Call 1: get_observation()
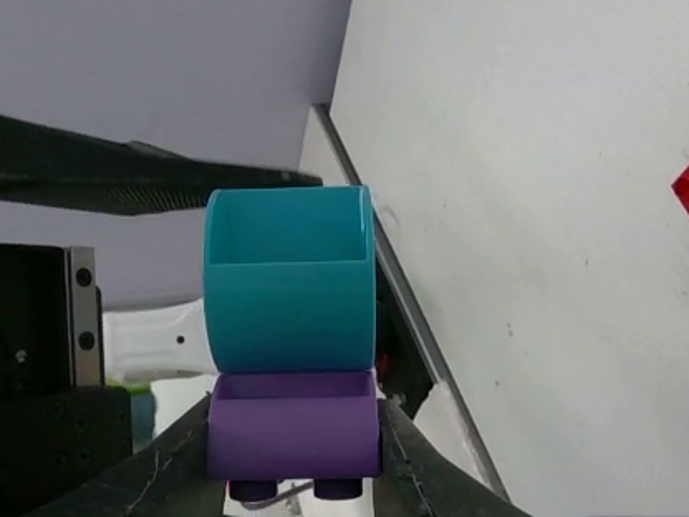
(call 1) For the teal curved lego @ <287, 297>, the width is 0.031 metres.
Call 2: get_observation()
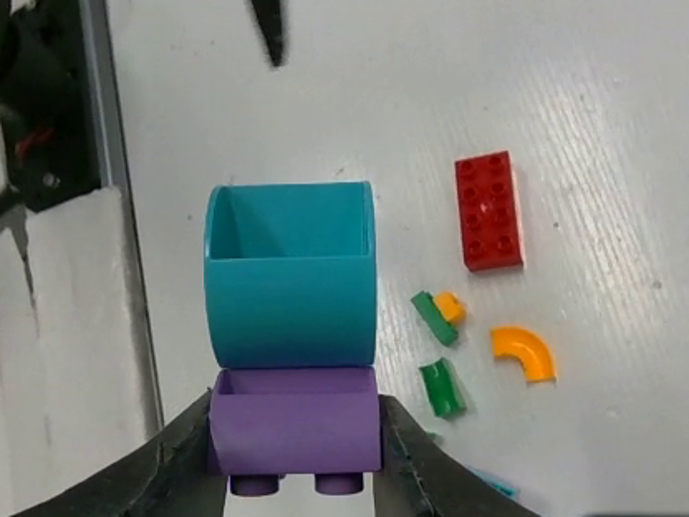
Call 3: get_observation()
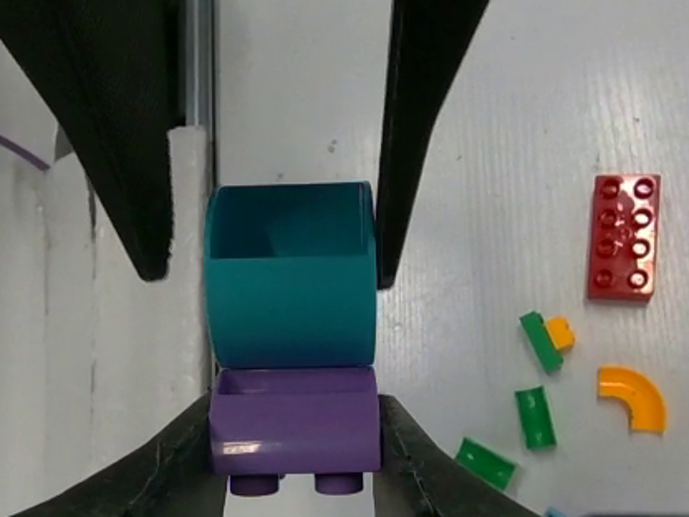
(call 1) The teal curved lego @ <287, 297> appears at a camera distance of 0.119 metres.
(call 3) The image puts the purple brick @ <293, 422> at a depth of 0.118 metres.
